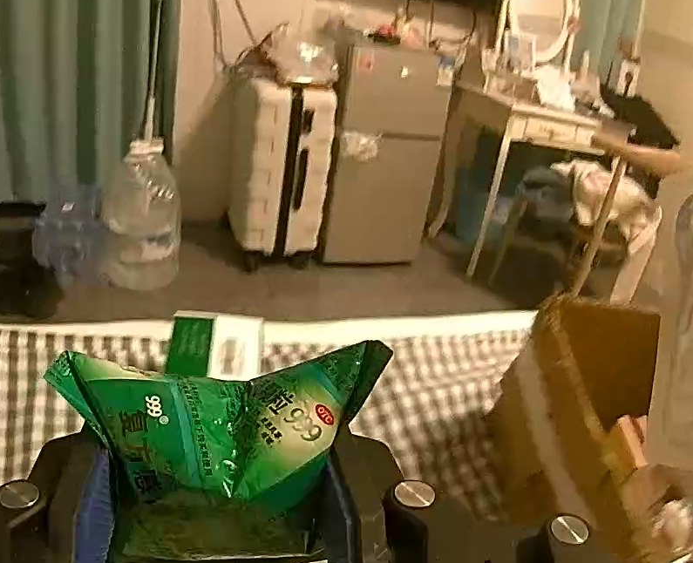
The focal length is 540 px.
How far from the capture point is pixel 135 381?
96 mm

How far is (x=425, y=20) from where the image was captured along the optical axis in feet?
6.45

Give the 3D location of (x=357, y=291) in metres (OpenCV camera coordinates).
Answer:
(0.039, 0.034, 1.854)

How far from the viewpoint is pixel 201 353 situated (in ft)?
1.35

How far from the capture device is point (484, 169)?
2.05 meters

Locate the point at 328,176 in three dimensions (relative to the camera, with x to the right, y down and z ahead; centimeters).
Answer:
(-5.6, -35.1, 179.4)

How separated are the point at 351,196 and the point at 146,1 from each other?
40.05 inches

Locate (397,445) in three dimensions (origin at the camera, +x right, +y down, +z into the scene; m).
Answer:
(0.051, 0.147, 0.472)

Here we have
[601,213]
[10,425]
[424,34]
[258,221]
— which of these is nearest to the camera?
[10,425]

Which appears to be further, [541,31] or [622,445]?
[541,31]

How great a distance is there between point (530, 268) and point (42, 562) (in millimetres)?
2317

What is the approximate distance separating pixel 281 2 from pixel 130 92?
666 millimetres

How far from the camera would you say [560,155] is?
194.1 centimetres

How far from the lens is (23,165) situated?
1.79 m

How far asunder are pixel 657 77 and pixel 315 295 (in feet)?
6.72

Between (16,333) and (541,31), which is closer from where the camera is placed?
(16,333)

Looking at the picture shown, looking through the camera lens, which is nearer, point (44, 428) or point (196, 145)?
point (44, 428)

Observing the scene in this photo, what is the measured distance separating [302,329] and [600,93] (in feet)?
7.28

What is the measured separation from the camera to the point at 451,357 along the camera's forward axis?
1.882 ft

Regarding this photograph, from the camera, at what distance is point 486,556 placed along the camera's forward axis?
0.08 m

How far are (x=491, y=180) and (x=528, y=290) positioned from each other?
1.477 feet

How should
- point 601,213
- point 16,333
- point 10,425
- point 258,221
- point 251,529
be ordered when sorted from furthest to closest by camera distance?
point 258,221 > point 601,213 > point 16,333 > point 10,425 > point 251,529

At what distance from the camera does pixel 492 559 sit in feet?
0.25
